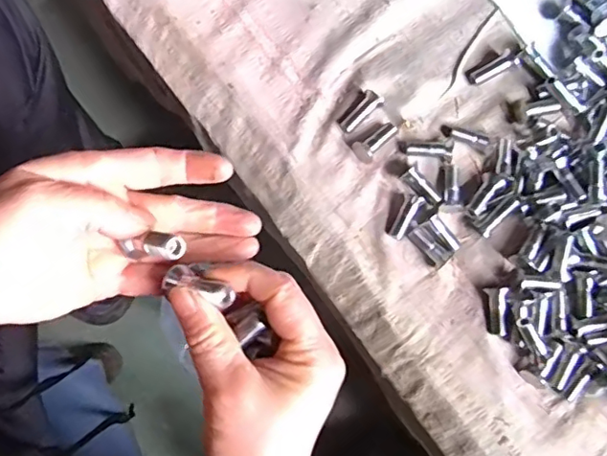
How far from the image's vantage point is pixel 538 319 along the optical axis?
1.372ft

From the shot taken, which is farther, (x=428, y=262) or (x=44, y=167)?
(x=428, y=262)

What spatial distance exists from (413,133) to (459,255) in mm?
100

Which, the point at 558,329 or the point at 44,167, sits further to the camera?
the point at 558,329

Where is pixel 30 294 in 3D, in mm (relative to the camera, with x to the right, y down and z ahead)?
(-128, 31, 263)

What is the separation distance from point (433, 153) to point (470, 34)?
0.111m

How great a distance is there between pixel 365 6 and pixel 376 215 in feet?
0.563

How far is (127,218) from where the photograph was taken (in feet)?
0.866

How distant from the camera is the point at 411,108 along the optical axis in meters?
0.440

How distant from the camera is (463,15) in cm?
46.3

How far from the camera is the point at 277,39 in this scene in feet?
1.454

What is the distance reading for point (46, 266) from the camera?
25.9cm

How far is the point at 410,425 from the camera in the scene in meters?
0.637

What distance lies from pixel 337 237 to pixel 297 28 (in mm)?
171

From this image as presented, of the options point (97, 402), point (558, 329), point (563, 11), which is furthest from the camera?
point (97, 402)

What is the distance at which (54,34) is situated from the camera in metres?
0.745

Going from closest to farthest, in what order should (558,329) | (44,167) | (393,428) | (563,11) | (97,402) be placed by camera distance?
(44,167) → (558,329) → (563,11) → (97,402) → (393,428)

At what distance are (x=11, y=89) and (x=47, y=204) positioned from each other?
0.570 ft

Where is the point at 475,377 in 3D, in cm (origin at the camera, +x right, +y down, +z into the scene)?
(12.6, 11.0, 41.2)

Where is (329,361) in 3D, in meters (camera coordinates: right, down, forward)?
(0.012, 0.061, 0.254)

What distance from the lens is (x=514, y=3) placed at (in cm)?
46.6

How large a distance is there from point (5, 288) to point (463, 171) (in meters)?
0.327

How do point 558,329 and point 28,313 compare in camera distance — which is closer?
point 28,313
